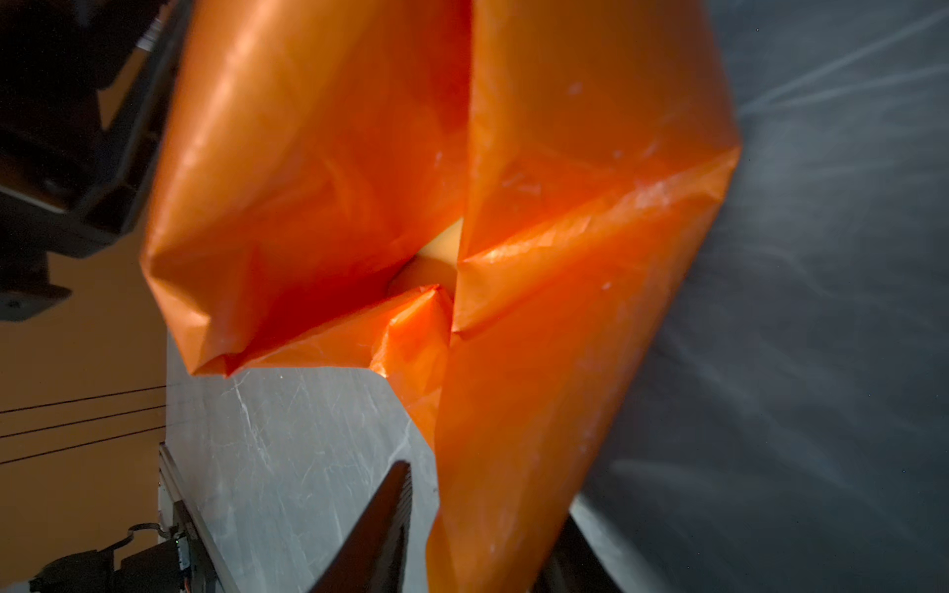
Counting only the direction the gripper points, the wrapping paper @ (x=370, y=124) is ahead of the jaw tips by 0.8 cm.
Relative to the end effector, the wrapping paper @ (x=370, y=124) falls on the left.
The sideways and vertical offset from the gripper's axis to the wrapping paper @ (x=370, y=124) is 1.9 cm to the left and 8.6 cm up.
